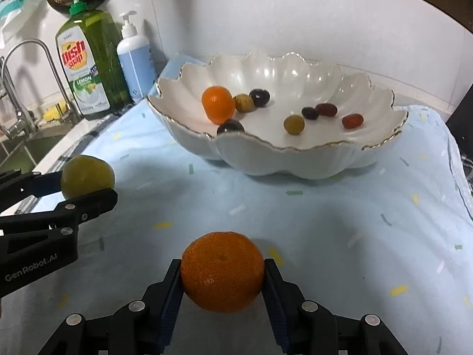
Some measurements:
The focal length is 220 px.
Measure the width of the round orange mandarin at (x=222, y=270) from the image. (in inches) 1.6 in
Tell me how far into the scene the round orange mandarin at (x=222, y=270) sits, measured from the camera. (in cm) 9.7 cm
